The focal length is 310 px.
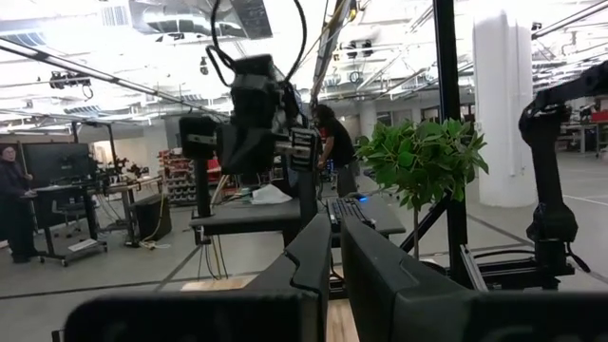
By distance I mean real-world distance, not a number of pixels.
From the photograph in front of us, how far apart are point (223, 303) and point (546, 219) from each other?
0.93 m

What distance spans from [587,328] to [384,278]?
3.2 cm

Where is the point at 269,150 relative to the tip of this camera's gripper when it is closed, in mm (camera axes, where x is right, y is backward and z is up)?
(-54, -255, 47)

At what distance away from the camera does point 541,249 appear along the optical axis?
752 millimetres

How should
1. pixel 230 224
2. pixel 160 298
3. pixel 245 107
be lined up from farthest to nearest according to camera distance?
pixel 230 224
pixel 245 107
pixel 160 298

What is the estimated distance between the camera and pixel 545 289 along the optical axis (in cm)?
75.1

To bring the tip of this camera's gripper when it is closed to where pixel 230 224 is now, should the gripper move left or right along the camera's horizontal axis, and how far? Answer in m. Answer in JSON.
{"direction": "left", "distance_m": 0.292}

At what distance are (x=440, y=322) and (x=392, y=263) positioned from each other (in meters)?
0.03

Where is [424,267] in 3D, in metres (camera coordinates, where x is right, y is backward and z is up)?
(0.026, -0.068, -0.021)

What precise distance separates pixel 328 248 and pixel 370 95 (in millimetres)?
4533

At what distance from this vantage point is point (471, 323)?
1.41 inches

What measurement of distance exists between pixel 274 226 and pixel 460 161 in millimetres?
716

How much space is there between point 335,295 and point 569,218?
0.59 meters

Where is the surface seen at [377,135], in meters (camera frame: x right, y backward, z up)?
(0.135, -0.587, 0.074)

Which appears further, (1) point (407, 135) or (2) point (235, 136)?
(1) point (407, 135)

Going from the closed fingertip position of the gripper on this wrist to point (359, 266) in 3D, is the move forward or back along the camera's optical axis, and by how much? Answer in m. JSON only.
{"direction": "back", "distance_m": 0.032}

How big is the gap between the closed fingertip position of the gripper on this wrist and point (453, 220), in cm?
73.0

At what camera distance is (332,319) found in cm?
58.5

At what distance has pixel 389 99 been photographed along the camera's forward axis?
4.36 metres

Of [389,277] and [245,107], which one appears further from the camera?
[245,107]

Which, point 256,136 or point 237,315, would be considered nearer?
point 237,315

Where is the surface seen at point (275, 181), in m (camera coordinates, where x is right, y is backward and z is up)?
(-0.135, -1.319, -0.034)

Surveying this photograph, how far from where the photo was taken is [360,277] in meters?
0.08

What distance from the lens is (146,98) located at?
174.72 inches

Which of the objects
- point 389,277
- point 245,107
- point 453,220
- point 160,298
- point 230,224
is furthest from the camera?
point 230,224

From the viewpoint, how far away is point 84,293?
2.57 m

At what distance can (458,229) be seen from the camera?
0.74 m
